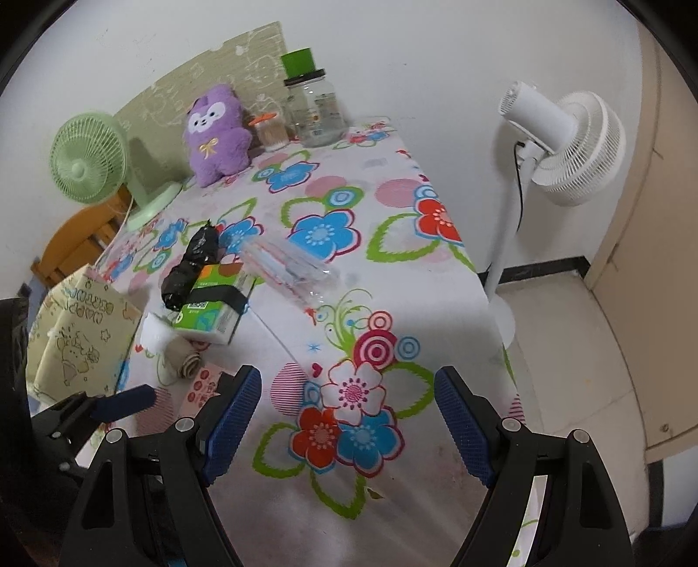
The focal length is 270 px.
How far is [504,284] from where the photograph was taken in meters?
1.018

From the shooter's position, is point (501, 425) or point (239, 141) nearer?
point (501, 425)

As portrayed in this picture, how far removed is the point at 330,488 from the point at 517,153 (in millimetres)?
619

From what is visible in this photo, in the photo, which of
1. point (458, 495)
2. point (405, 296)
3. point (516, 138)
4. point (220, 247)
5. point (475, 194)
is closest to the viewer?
point (458, 495)

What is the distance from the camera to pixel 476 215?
71.5cm

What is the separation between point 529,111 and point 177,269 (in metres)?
0.603

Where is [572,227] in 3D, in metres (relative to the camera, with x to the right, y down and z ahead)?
(0.885, -0.278, 0.750)

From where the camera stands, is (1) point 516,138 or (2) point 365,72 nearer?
(2) point 365,72

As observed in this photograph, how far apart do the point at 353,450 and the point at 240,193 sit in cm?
38.9

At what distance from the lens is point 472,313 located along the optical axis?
0.173 meters

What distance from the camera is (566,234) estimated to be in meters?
0.785

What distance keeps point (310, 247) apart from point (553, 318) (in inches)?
42.63

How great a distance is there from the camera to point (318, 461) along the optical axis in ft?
0.451

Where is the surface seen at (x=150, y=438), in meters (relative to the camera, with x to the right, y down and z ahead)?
(-0.065, 0.047, 0.063)

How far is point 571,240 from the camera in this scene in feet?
2.656

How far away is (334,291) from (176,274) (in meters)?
0.158

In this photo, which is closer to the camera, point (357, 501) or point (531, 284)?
point (357, 501)

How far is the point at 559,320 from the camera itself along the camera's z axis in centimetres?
84.8

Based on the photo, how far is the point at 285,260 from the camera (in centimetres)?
21.1

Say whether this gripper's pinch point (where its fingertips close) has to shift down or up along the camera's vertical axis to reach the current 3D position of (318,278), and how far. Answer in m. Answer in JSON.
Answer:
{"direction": "up", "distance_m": 0.053}

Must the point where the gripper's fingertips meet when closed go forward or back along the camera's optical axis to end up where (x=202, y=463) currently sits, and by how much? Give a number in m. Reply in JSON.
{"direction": "back", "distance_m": 0.071}

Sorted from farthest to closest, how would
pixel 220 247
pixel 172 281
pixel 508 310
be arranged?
1. pixel 508 310
2. pixel 220 247
3. pixel 172 281

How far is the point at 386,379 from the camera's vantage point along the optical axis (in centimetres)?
16.1

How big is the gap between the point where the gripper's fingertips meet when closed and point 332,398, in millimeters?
42

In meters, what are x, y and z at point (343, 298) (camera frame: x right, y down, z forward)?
(-0.002, 0.000, 0.207)

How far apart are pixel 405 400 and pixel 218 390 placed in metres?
0.129

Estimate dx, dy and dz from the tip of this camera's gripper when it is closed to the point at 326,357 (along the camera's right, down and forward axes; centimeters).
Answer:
(-1.4, 0.3, 5.0)
